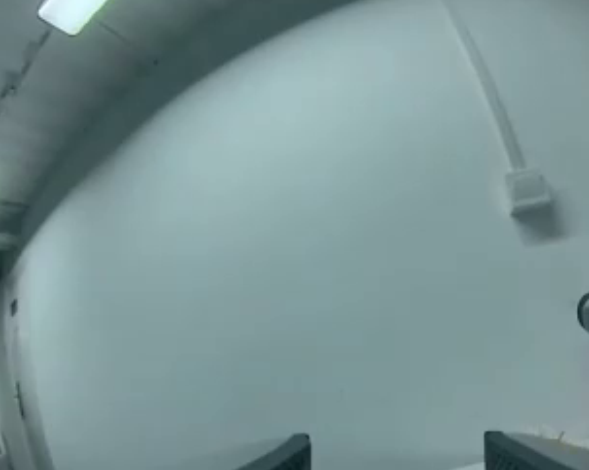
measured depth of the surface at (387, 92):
0.752 m
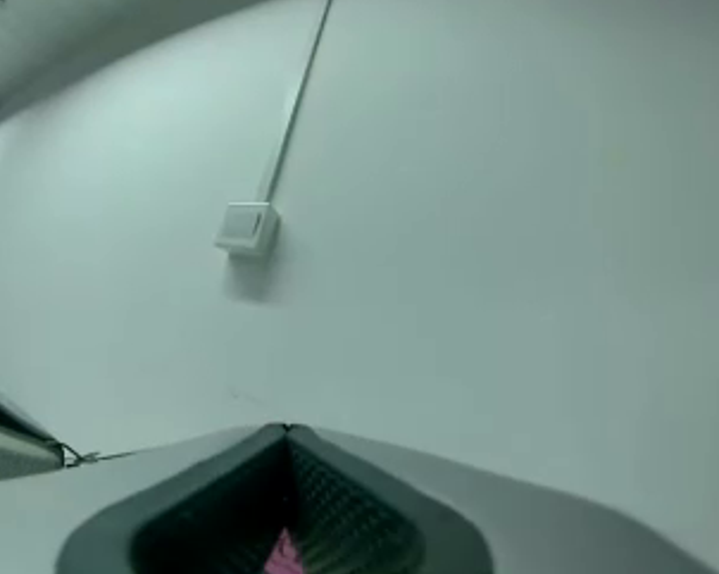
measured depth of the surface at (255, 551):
0.082 m
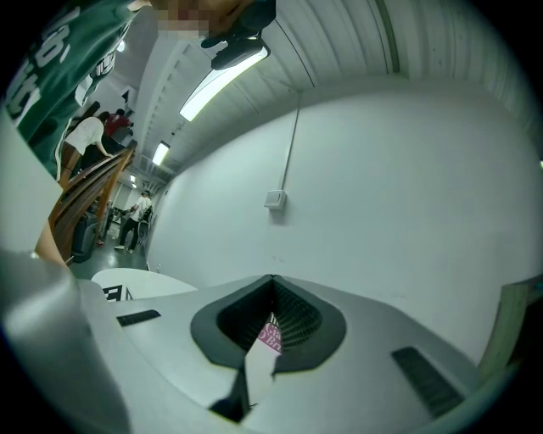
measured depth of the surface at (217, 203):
0.930 m
